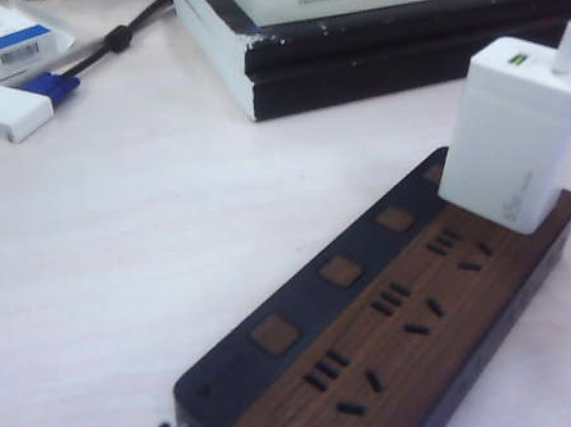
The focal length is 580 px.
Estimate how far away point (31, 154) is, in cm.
36.6
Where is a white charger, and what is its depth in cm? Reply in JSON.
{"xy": [519, 135], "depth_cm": 22.8}
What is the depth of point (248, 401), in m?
0.191
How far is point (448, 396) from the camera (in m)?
0.197
